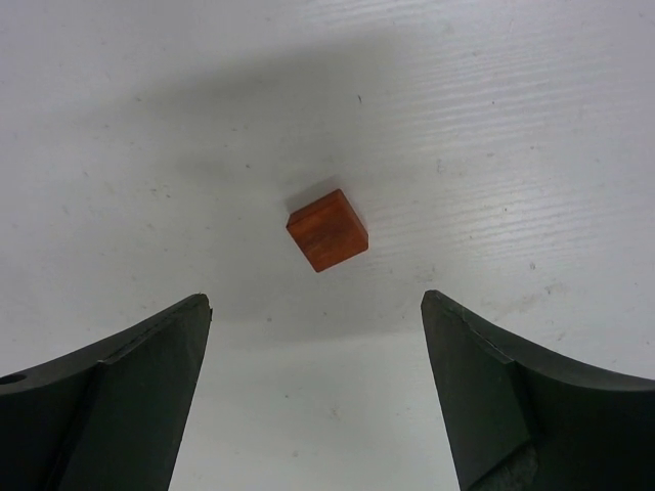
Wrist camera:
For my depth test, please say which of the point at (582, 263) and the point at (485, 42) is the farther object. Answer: point at (582, 263)
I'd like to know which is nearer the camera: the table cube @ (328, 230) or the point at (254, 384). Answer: table cube @ (328, 230)
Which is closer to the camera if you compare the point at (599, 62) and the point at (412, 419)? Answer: point at (599, 62)
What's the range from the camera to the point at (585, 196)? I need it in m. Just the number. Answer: 0.187
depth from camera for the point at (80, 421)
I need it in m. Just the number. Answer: 0.072
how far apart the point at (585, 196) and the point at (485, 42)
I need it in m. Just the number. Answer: 0.086
